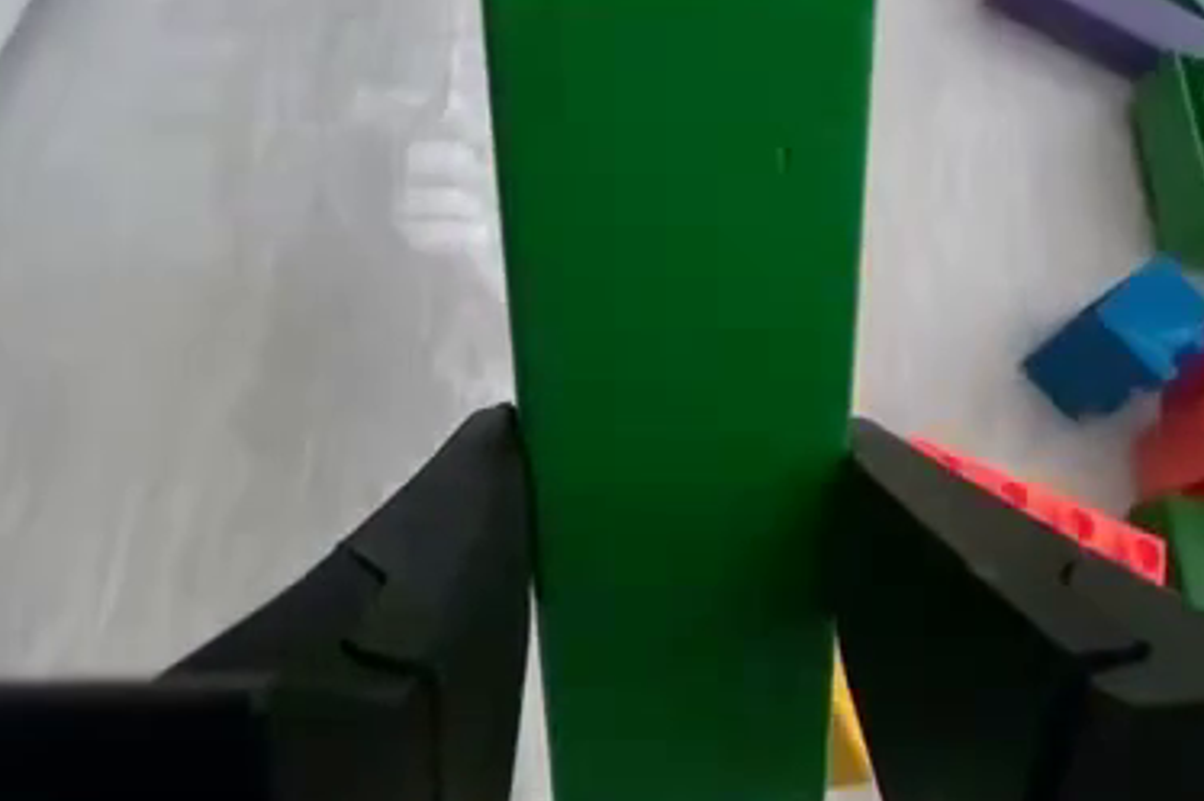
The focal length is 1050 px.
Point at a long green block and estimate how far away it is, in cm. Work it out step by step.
Position in the image: (677, 323)
Opposite edges: (519, 400), (850, 377)
Apparent size = sqrt((850 - 519)^2 + (400 - 377)^2) = 332 px
Physical size: about 2.9 cm
Depth = focal length * physical size / apparent size = 1050 * 2.9 / 332 = 9.2 cm
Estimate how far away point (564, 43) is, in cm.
7.9
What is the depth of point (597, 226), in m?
0.09
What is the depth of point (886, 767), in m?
0.09
